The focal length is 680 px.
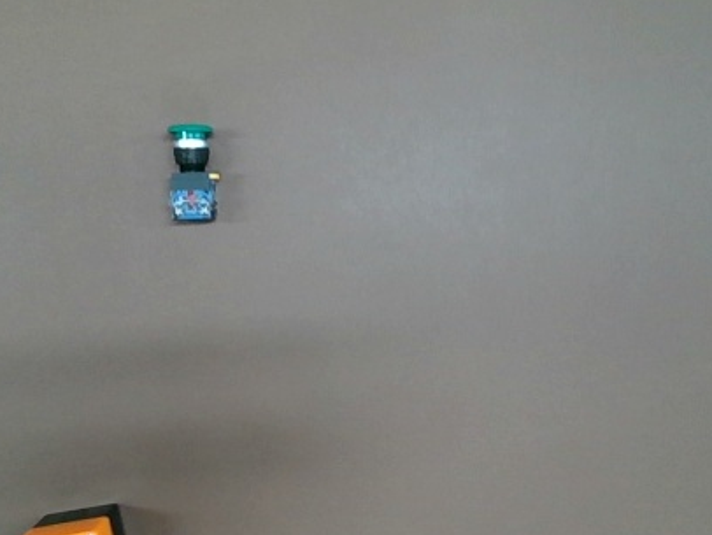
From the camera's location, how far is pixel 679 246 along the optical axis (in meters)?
0.610

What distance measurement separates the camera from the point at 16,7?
57.7 centimetres

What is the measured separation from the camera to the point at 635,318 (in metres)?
0.611

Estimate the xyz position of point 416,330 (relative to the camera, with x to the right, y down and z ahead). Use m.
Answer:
(0.053, 0.057, 0.603)

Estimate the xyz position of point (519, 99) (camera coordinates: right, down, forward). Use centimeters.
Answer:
(13.9, -14.2, 59.8)

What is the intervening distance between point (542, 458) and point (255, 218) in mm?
338

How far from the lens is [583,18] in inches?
23.53

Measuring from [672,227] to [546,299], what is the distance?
126 millimetres

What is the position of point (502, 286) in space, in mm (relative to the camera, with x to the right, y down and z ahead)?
(129, 18, 605)

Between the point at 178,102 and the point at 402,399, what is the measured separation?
32.3 centimetres

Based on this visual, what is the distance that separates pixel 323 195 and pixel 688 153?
0.318 m

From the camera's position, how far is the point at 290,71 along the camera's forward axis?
1.934ft

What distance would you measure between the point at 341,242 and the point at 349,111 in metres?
0.112

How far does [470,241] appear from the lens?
60.2 centimetres

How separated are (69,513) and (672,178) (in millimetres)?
617

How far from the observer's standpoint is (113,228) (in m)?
0.588

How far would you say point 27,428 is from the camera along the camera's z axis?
1.936ft

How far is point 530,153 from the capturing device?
23.66 inches
